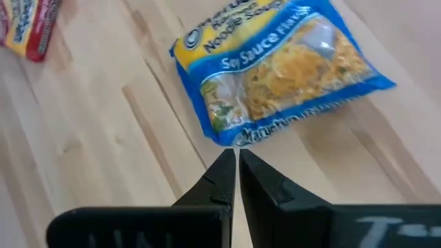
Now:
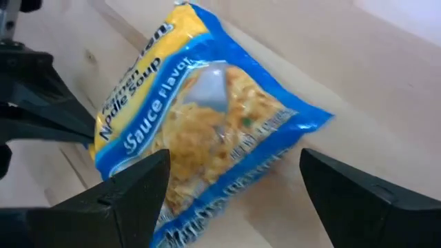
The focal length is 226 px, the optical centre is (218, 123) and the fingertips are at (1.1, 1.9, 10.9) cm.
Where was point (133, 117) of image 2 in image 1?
[247, 40]
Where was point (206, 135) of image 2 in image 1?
[309, 70]
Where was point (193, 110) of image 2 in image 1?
[304, 51]
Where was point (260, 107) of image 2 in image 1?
[356, 63]
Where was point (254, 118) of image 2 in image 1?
[348, 69]
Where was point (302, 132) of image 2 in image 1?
[376, 88]
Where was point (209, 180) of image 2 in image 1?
[296, 102]
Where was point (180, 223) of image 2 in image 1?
[256, 126]
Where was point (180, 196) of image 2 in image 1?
[267, 107]
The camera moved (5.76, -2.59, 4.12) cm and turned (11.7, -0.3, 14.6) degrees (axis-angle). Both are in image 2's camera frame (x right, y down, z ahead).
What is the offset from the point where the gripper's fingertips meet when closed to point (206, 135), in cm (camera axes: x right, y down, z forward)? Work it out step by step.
Same point in image 1: (309, 70)
Lens distortion: small
Corrected for the turn = (309, 70) rotated by (-11.7, 0.3, -14.6) degrees = (297, 96)
Shift in x = 297 - 206 = 91 px
Pixels from centre = 297 - 218 = 79 px
Depth = (focal length * move right - pixels from centre * move ahead) / shift = (226 * 5.76 - 79 * 4.12) / 91 = (1301.76 - 325.48) / 91 = 976.28 / 91 = 10.7 cm
Right of the camera = (x - centre x) * depth / focal length = (206 - 218) * 10.7 / 226 = -0.6 cm
Down from the camera = (y - centre y) * depth / focal length = (135 - 123) * 10.7 / 226 = 0.6 cm
From the fingertips = (right, down, depth) - fingertips = (-0.6, 0.6, 10.7) - (1.1, 1.9, 10.9) = (-1.7, -1.3, -0.2) cm
Is that point where the fingertips would close? maybe
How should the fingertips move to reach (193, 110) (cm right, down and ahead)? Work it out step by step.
Same point in image 1: (304, 51)
Lens distortion: small
Corrected for the turn = (304, 51) rotated by (-11.7, 0.3, -14.6) degrees = (287, 81)
Shift in x = 287 - 193 = 94 px
Pixels from centre = 287 - 218 = 69 px
Depth = (focal length * move right - pixels from centre * move ahead) / shift = (226 * 5.76 - 69 * 4.12) / 94 = (1301.76 - 284.28) / 94 = 1017.48 / 94 = 10.8 cm
Right of the camera = (x - centre x) * depth / focal length = (193 - 218) * 10.8 / 226 = -1.2 cm
Down from the camera = (y - centre y) * depth / focal length = (110 - 123) * 10.8 / 226 = -0.6 cm
From the fingertips = (right, down, depth) - fingertips = (-1.2, -0.6, 10.8) - (1.1, 1.9, 10.9) = (-2.3, -2.5, -0.1) cm
Is that point where the fingertips would close? no
